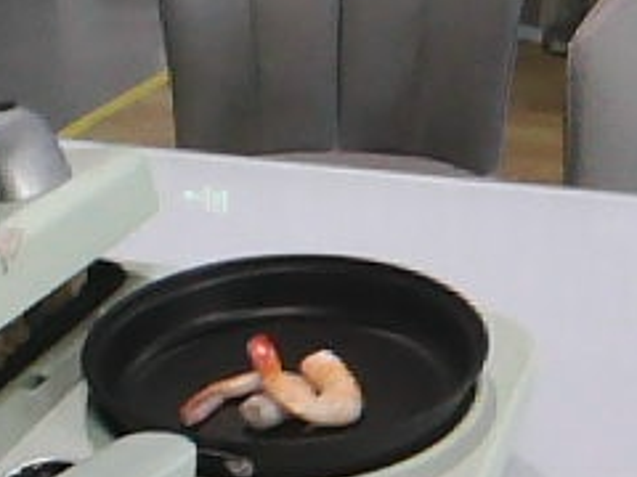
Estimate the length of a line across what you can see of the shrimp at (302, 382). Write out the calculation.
Actual size ~ 4.3 cm
Edge pixels: (255, 370), (361, 397)
Apparent size = sqrt((361 - 255)**2 + (397 - 370)**2) = 109 px
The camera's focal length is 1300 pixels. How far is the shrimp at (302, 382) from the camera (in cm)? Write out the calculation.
Depth = focal length * actual size / apparent size = 1300 * 4.3 / 109 = 51.3 cm
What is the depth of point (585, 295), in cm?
75.0
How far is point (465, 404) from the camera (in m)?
0.509
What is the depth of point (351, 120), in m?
1.861
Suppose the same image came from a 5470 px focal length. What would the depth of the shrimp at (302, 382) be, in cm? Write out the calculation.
Depth = focal length * actual size / apparent size = 5470 * 4.3 / 109 = 215.8 cm
